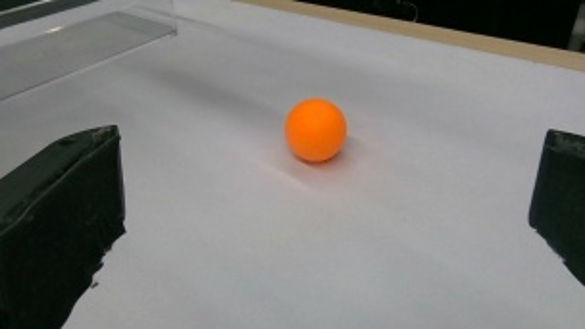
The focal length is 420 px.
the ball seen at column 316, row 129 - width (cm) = 4
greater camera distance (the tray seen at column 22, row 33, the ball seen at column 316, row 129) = tray
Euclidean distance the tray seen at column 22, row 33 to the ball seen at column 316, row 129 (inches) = 11
